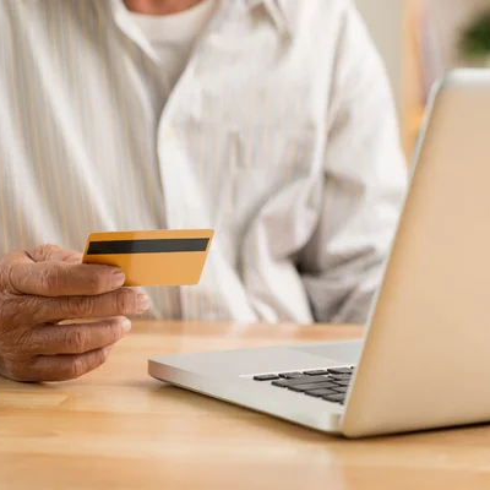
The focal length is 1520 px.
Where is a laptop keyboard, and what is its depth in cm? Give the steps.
Pixel: (314, 382)
Edge pixels: (254, 379), (348, 384)
Size in pixels = sqrt((348 - 254)^2 + (384 - 379)^2) = 94 px
Physical size: about 6.3 cm
Distance from the camera = focal length * physical size / size in pixels = 1520 * 6.3 / 94 = 101.9 cm
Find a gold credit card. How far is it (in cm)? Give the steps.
Pixel: (152, 255)
Edge pixels: (83, 251), (206, 256)
Size in pixels = sqrt((206 - 83)^2 + (256 - 251)^2) = 123 px
Physical size: about 8.3 cm
Distance from the camera = focal length * physical size / size in pixels = 1520 * 8.3 / 123 = 102.6 cm
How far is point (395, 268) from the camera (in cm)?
87.4
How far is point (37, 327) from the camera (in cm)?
111.1
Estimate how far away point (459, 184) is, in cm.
86.8
